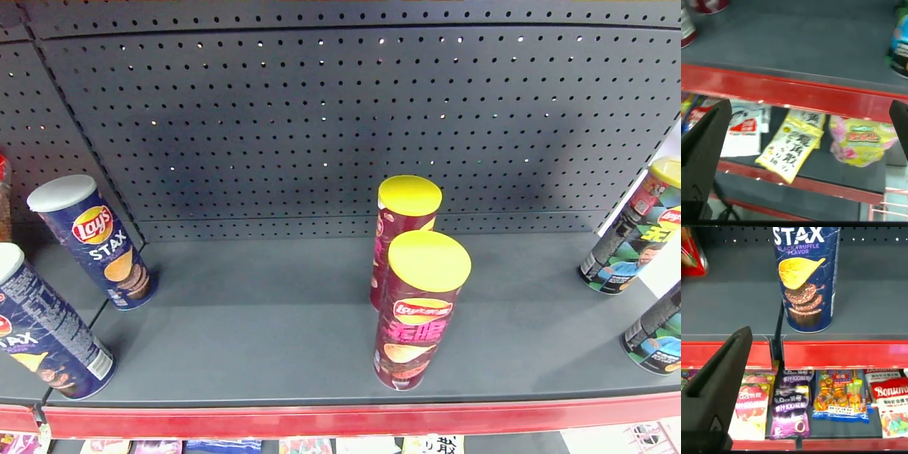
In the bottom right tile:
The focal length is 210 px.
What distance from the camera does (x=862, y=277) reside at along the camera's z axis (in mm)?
372

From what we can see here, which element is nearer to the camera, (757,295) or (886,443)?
(757,295)

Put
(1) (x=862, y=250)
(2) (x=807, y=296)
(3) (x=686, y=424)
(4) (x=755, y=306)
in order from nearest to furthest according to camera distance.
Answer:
(3) (x=686, y=424) → (2) (x=807, y=296) → (4) (x=755, y=306) → (1) (x=862, y=250)

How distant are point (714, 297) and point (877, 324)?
27.0 centimetres

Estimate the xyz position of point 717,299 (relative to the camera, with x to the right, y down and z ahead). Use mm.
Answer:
(-128, -69, 362)

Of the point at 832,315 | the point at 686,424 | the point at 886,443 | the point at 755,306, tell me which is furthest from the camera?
the point at 886,443

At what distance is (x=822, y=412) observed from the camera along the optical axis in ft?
1.95

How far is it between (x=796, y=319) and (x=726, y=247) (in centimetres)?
33.1

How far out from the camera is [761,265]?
0.42 m

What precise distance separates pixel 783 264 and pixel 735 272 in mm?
225

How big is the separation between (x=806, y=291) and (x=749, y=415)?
506mm

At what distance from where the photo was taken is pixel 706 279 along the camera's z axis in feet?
1.34

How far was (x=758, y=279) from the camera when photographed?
39.3cm

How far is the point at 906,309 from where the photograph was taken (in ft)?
0.97

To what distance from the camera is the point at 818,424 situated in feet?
1.95

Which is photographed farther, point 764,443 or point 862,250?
point 764,443

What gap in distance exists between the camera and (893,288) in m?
0.34

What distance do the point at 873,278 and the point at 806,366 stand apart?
21.4 cm

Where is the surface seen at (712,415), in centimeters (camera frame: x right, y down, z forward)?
(-3.0, 2.8, 8.0)

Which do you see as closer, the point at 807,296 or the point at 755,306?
the point at 807,296

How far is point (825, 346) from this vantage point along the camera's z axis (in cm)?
26.7

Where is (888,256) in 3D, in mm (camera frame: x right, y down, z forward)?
(199, -179, 420)

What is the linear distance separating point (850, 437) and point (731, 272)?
517 millimetres
